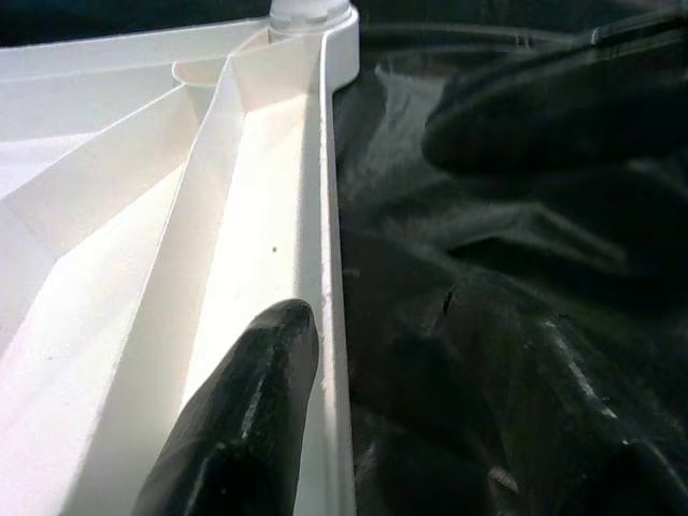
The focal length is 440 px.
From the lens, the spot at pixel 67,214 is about 18.7 cm away.
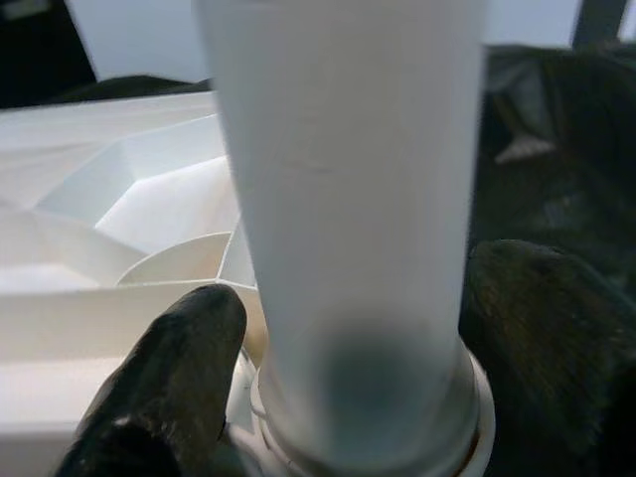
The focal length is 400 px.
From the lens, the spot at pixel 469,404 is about 8.8 cm away.
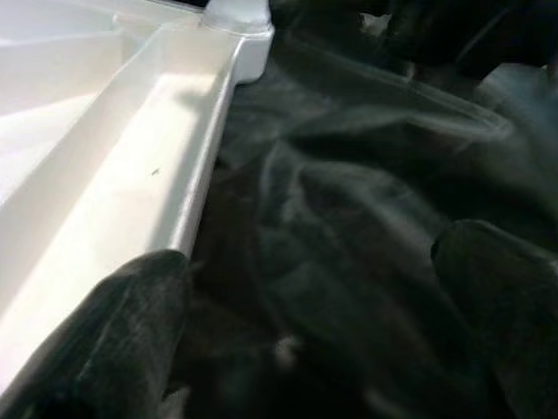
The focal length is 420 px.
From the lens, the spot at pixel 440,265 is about 10.1 cm away.
